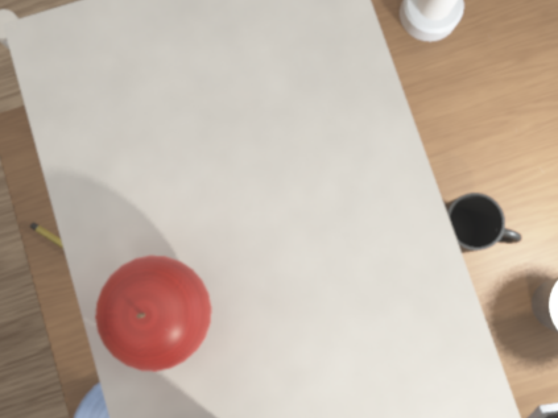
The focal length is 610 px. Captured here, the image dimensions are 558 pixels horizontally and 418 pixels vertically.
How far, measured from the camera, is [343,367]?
38.7 cm

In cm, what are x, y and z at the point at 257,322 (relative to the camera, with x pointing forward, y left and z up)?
(39.0, 1.4, -7.3)

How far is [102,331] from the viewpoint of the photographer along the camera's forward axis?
33.7cm

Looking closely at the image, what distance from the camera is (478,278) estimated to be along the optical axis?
32.01 inches

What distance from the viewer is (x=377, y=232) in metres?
0.40

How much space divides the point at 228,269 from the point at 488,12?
2.140 feet

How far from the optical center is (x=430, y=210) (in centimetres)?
40.0

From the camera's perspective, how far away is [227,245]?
0.40 meters

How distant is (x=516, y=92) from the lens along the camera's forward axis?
33.29 inches

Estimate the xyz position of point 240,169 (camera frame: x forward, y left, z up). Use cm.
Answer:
(40.2, 2.6, 2.6)

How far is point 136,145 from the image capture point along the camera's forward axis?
403 millimetres
